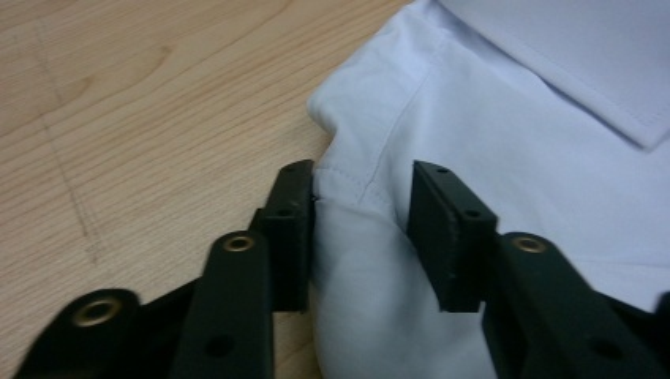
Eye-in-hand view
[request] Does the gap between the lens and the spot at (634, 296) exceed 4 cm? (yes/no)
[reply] Yes.
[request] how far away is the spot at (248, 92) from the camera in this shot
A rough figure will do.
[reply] 14 cm.
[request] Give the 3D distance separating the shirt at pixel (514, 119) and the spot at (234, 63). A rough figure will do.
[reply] 11 cm.
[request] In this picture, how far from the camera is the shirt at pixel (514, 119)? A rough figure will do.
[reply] 11 cm.
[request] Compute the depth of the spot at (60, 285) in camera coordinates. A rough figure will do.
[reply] 10 cm.
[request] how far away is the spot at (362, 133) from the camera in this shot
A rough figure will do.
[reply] 10 cm.
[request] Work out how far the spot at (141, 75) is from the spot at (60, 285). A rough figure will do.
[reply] 8 cm.
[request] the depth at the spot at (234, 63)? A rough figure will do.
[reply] 14 cm.
